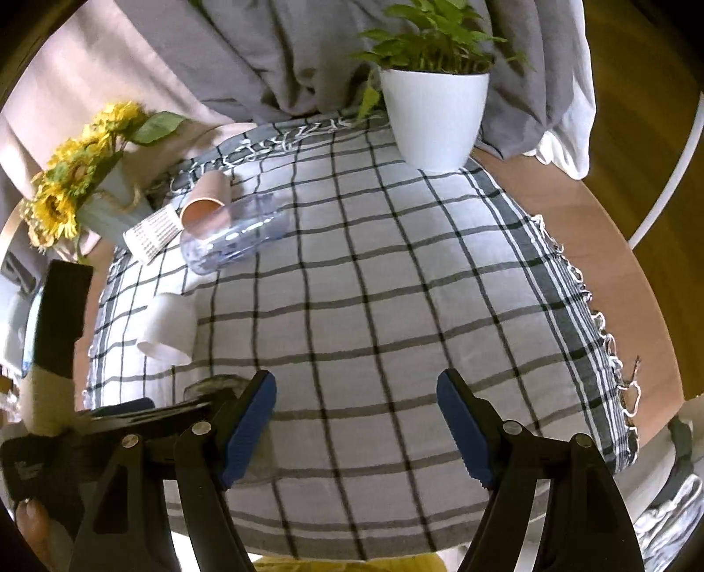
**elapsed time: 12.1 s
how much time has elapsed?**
12.1 s

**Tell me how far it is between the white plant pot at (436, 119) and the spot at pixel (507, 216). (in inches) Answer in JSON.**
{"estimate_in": 5.7}

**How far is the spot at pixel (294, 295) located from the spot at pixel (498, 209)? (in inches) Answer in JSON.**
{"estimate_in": 10.2}

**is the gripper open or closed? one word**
Open

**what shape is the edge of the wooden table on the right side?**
It's curved, like part of a circle or oval.

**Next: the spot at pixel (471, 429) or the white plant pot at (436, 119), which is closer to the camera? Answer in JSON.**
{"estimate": "spot at pixel (471, 429)"}

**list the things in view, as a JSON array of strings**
["gripper fingers", "checked cloth", "wooden table", "potted green plant", "yellow flowers", "cups", "clear plastic container", "curtains"]

